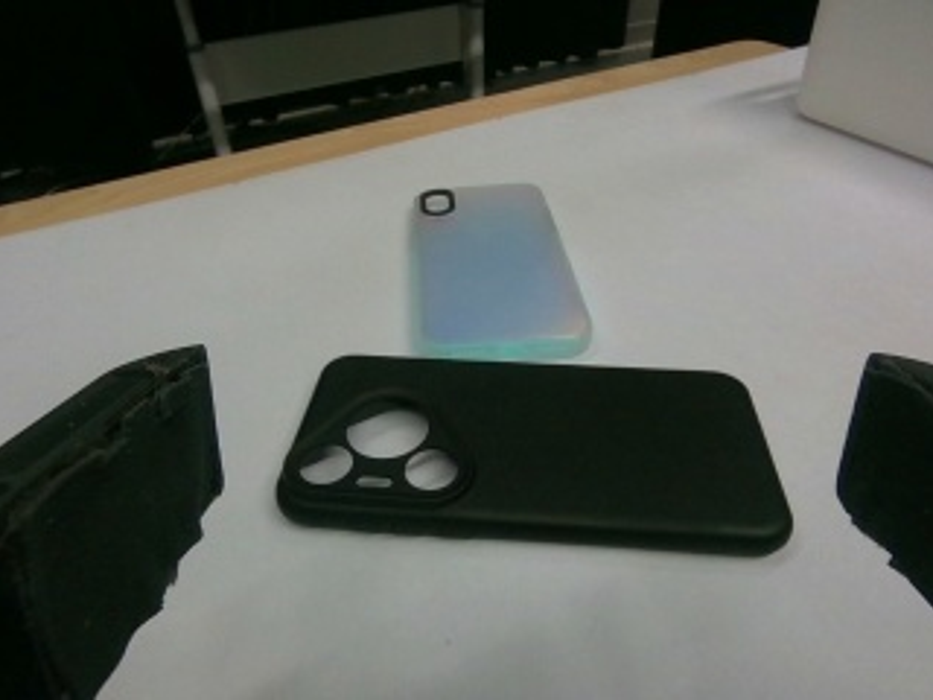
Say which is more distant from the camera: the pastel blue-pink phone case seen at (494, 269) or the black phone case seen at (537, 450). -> pastel blue-pink phone case
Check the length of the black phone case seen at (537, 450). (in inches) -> 6.3
